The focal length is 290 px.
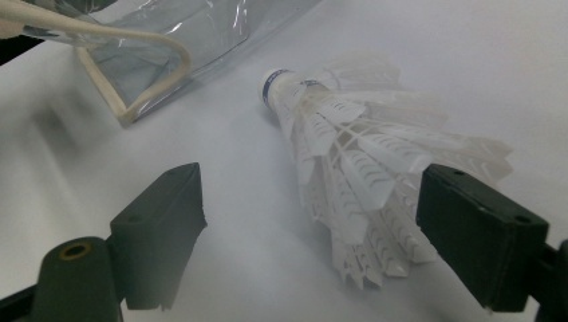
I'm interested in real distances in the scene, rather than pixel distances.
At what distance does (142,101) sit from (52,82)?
0.518 ft

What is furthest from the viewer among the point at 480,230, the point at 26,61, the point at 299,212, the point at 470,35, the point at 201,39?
the point at 26,61

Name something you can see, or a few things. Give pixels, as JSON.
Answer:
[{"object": "shuttlecock", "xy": [362, 167]}]

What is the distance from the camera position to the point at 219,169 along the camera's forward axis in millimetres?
169

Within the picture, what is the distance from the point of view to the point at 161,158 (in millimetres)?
187

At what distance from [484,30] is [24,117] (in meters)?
0.376

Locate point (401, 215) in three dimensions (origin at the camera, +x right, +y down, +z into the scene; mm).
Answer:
(48, 22, 117)

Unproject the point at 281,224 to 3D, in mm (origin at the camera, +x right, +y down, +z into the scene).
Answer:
(-1, 31, 139)

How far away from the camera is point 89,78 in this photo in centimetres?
27.6

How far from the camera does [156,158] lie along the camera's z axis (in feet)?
0.618

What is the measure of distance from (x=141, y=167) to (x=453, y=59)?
20.3 cm

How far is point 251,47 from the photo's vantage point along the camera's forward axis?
0.767 ft

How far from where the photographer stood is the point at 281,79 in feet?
0.548

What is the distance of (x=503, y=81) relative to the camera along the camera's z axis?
0.153 meters

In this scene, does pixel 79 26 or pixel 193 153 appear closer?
pixel 79 26

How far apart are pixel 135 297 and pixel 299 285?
0.230 ft

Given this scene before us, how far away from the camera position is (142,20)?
1.057 feet

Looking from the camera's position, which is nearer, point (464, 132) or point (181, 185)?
point (181, 185)
